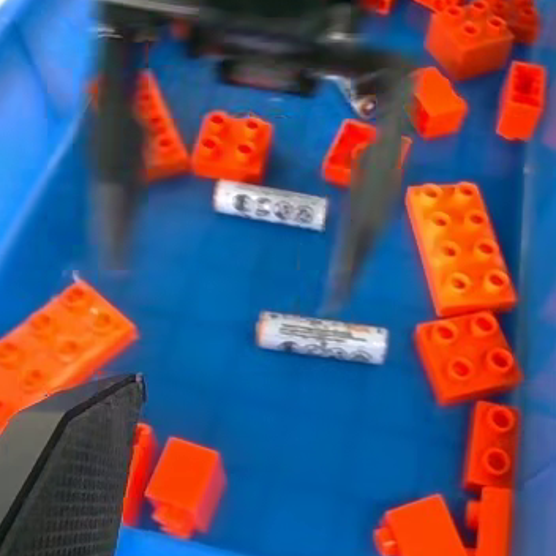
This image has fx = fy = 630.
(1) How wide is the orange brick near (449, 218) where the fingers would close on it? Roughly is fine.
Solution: Roughly 30 mm.
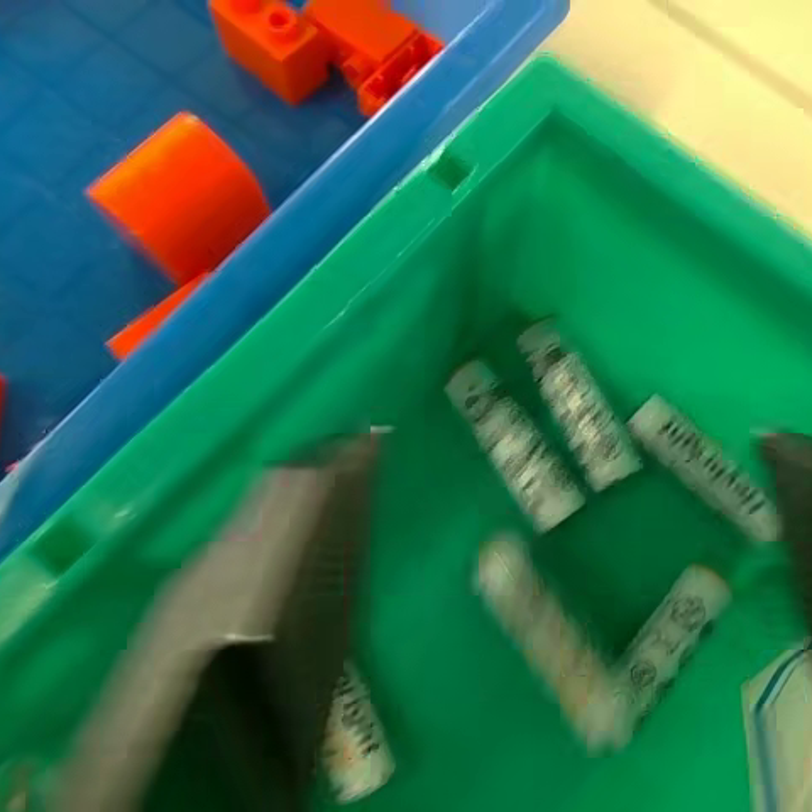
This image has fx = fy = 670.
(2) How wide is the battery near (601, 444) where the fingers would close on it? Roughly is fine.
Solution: Roughly 14 mm.
